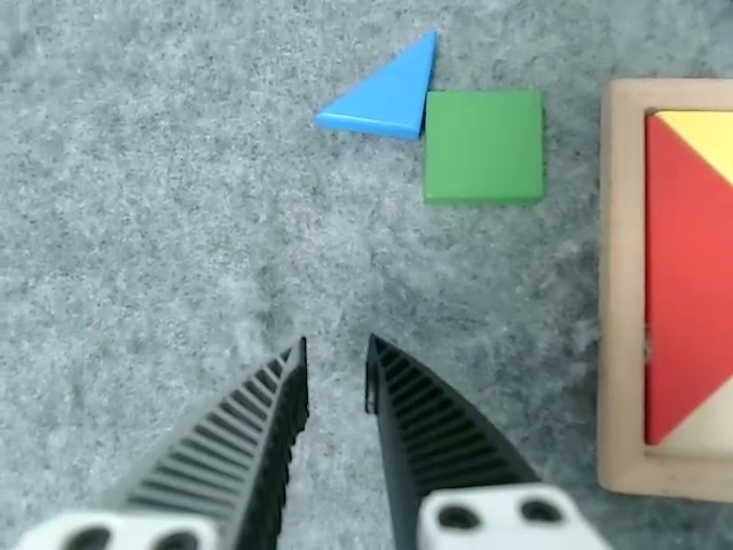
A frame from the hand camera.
Query: Depth of the spot at pixel (29, 178) from the viewer? Measure in cm.
Result: 15.5
Query: Need the farther of the spot at pixel (265, 423) and the spot at pixel (96, 38) from the camera.
Result: spot at pixel (96, 38)
Query: From the camera, how far is the spot at pixel (159, 191)? Measure in cm.
Result: 15.1
Query: Compare the spot at pixel (215, 441) with the spot at pixel (533, 64): which one is closer to the camera?
Result: spot at pixel (215, 441)
